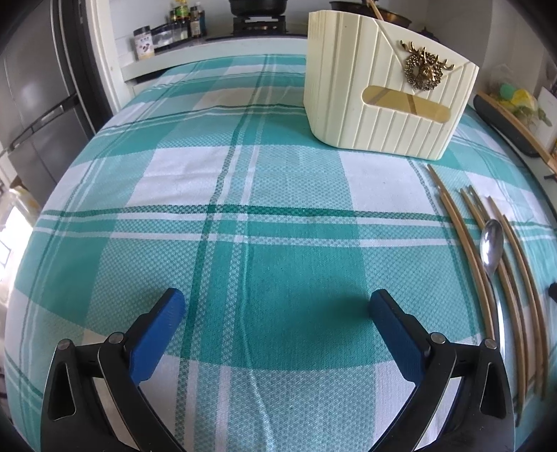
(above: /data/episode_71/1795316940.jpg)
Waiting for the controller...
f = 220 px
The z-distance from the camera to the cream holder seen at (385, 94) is 140 mm.
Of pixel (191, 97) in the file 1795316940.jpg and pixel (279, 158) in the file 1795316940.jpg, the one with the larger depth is pixel (191, 97) in the file 1795316940.jpg.
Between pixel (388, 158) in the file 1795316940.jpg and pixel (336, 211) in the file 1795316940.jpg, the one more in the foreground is pixel (336, 211) in the file 1795316940.jpg.
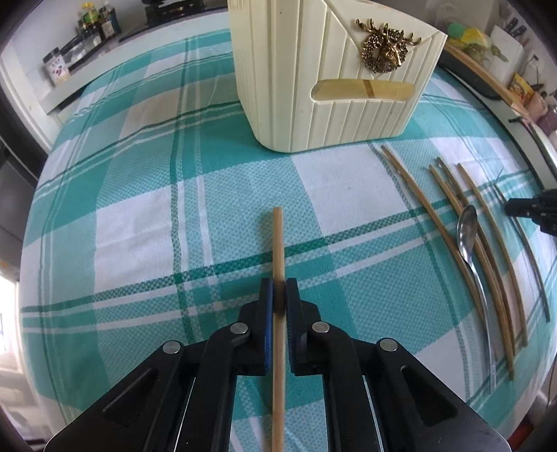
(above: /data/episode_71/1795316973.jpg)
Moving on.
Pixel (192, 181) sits 159 mm from the camera.
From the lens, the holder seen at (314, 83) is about 114 mm away.
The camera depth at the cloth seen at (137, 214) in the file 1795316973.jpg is 146 mm.
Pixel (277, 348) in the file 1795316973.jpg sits 106 mm from the camera.
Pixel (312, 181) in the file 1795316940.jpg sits 161 mm from the camera.
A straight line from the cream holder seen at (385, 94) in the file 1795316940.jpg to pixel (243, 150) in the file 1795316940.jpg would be 133 mm long.
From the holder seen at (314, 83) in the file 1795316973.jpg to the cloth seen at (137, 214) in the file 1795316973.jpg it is 158 mm.
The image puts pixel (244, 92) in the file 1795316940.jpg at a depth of 275 mm.
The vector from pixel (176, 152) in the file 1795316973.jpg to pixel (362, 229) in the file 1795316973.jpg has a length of 166 mm.
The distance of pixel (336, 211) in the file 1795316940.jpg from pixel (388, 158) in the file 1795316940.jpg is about 96 mm.
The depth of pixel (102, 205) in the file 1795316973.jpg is 149 mm.
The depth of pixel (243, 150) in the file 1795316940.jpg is 184 mm.
